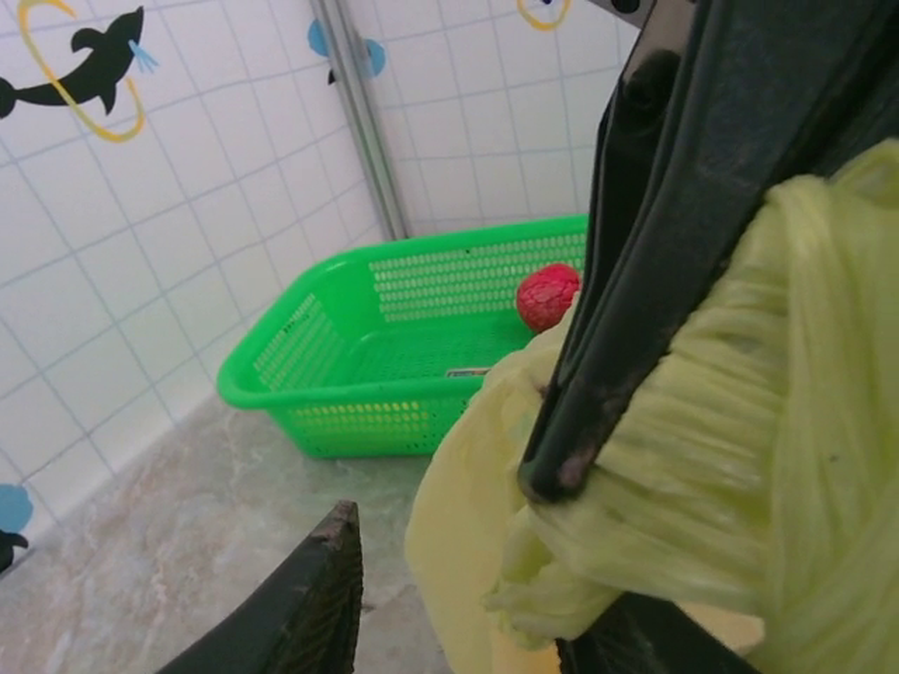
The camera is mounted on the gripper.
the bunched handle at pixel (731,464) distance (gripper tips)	55 mm
